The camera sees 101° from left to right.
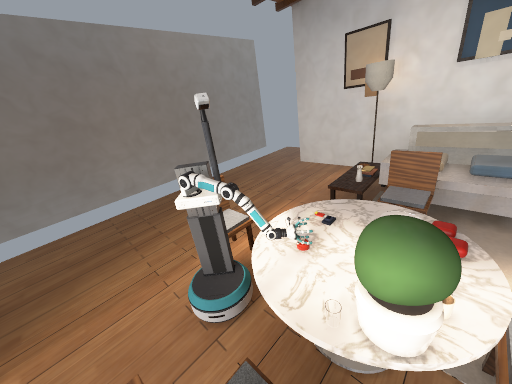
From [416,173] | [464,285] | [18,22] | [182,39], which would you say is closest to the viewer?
[464,285]

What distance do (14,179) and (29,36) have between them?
2533 millimetres

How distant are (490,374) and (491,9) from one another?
14.099ft

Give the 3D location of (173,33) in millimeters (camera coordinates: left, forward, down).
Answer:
(2074, 5337, -3985)

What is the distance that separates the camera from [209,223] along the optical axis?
1.840m

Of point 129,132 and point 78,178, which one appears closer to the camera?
point 78,178

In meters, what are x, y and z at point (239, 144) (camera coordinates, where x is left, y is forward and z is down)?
(0.586, 7.532, -1.686)

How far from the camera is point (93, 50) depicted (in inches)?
170.37

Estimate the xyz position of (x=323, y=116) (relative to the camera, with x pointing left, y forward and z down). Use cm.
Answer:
(-161.6, 508.1, -180.7)

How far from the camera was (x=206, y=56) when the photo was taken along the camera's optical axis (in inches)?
238.75

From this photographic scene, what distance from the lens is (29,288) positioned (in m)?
2.656

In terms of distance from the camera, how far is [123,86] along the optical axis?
15.743ft

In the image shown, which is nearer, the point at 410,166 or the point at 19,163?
the point at 410,166

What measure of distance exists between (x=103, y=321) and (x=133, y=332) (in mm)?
407

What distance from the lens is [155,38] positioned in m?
5.075

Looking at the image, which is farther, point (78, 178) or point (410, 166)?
point (78, 178)

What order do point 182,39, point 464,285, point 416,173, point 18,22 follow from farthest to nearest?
point 182,39 > point 18,22 > point 416,173 > point 464,285

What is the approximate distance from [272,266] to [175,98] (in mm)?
5694

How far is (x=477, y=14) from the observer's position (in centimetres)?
297.1

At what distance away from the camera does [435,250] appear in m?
0.640

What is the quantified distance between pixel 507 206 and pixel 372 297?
9.095 ft

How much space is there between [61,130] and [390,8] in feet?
21.123

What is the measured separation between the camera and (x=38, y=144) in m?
4.018
